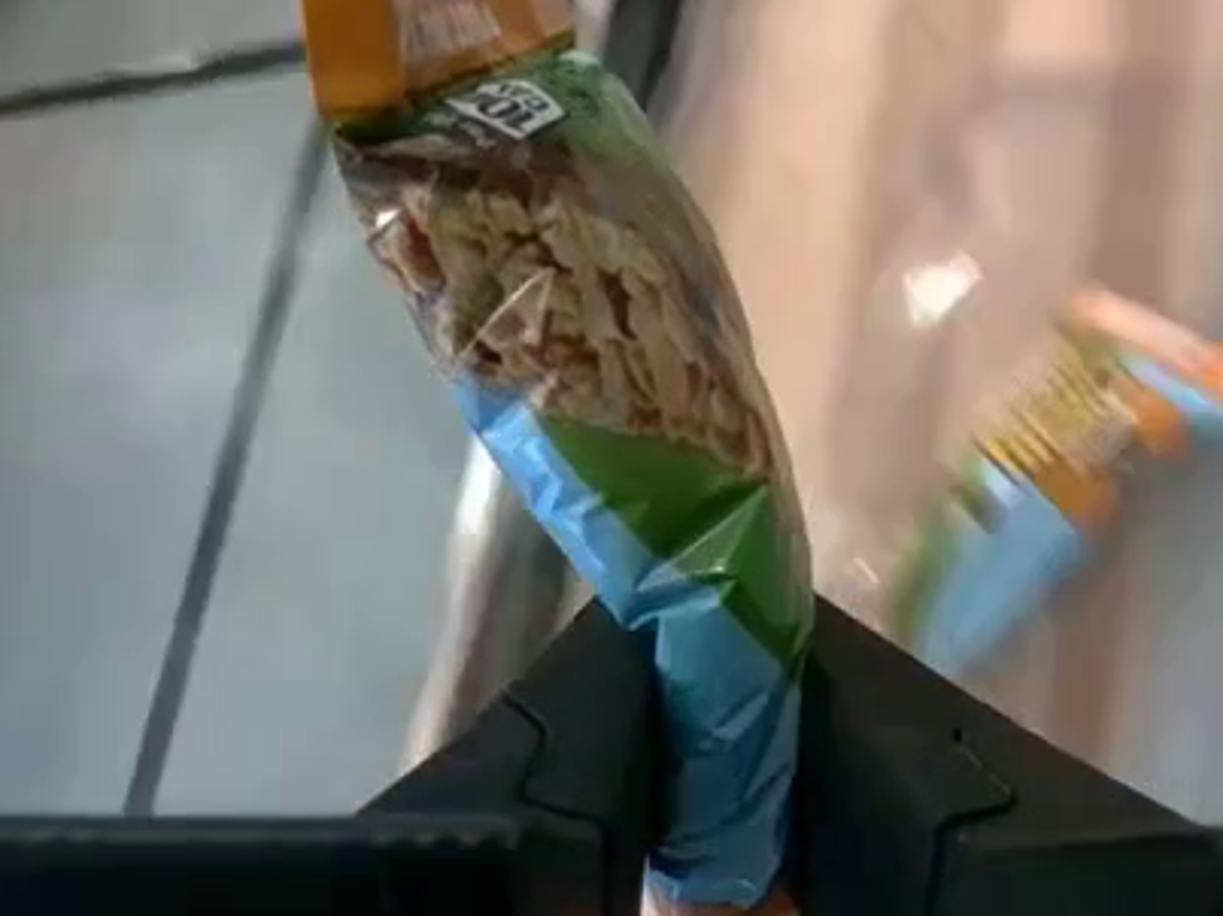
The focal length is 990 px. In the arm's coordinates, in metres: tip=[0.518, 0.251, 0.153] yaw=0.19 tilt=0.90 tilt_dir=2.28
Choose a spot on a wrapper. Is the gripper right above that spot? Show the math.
Wrapper: at (699, 705)
Going straight down, the gripper lands at: (720, 629)
Error right in the picture ≈ 0.010 m (as if seen from straight overhead; perspective puts the point's pixel left of the landing spot)
Error up in the picture ≈ -0.012 m
Picture right, in the arm's axes = (cos(yaw), sin(yaw)) = (cos(0.19), sin(0.19)) = (0.982, 0.189)
Picture up, in the arm's axes = (-sin(yaw), cos(yaw)) = (-0.189, 0.982)
Move = error right · picture right + error up · picture up = 0.010 · (0.982, 0.189) + (-0.012) · (-0.189, 0.982) = (0.012, -0.010) m
New position = tip + move = (0.518, 0.251) + (0.012, -0.010) = (0.530, 0.241) m
Length of the move = √(0.012² + (-0.010)²) = 0.016 m
Lined up (within 0.02 m)? 0.016 < 0.02, so yes
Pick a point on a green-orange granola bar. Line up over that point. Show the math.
Green-orange granola bar: at (565, 301)
Going straight down, the gripper lands at: (720, 629)
Error right in the picture ≈ 0.008 m (as if seen from straight overhead; perspective puts the point's pixel left of the landing spot)
Error up in the picture ≈ 0.018 m
Picture right, in the arm's axes = (cos(yaw), sin(yaw)) = (cos(0.19), sin(0.19)) = (0.982, 0.189)
Picture up, in the arm's axes = (-sin(yaw), cos(yaw)) = (-0.189, 0.982)
Move = error right · picture right + error up · picture up = 0.008 · (0.982, 0.189) + 0.018 · (-0.189, 0.982) = (0.004, 0.019) m
New position = tip + move = (0.518, 0.251) + (0.004, 0.019) = (0.522, 0.270) m
Length of the move = √(0.004² + 0.019²) = 0.019 m
Lined up to begin with (within 0.02 m)? 0.019 < 0.02, so yes
